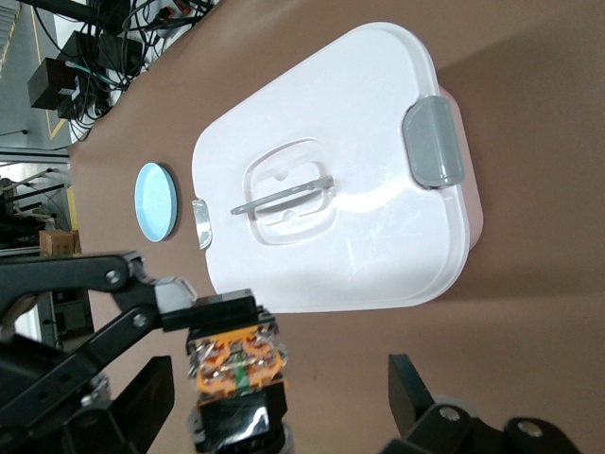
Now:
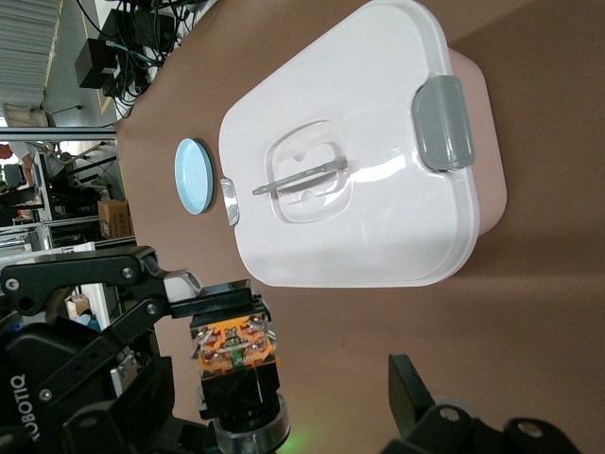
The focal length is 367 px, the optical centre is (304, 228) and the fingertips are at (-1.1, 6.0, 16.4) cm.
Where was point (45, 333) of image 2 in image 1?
[1, 353]
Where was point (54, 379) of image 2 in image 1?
[9, 411]
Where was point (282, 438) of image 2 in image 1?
out of view
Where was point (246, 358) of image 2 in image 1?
[252, 376]
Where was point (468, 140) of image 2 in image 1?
[458, 158]
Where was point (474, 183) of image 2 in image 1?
[463, 200]
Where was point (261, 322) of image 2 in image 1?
[269, 333]
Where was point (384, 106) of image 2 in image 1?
[373, 125]
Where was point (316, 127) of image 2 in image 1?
[300, 146]
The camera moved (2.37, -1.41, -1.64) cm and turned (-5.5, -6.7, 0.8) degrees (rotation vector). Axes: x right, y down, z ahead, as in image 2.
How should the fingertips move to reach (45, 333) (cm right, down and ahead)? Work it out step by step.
In image 1: (1, 353)
Lens distortion: small
Corrected for the turn = (1, 353) rotated by (5.5, 6.7, -0.8) degrees = (75, 310)
Shift in x = 75 − 45 = 30 px
Pixels from centre = 75 − 304 = -229 px
Depth = (focal length × move right − pixels from centre × move ahead) ÷ shift = (367 × 2.37 − (-229) × (-1.64)) ÷ 30 = (869.79 − 375.56) ÷ 30 = 494.23 ÷ 30 = 16.5 cm
Right of the camera ≈ -11.8 cm
Down from the camera ≈ 4.8 cm
Offset = (right, down, depth) − fingertips = (-11.8, 4.8, 16.5) − (-1.1, 6.0, 16.4) = (-10.7, -1.2, 0.1) cm
Would the fingertips close on that exact spot? no
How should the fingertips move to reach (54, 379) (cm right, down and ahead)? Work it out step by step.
In image 1: (9, 411)
Lens distortion: small, but the shift is too small to rely on once the turn is undone
Estimated depth ≈ 15.7 cm
Right of the camera ≈ -10.9 cm
Down from the camera ≈ 6.6 cm
Offset = (right, down, depth) − fingertips = (-10.9, 6.6, 15.7) − (-1.1, 6.0, 16.4) = (-9.8, 0.6, -0.7) cm
Would the fingertips close on that exact spot? no
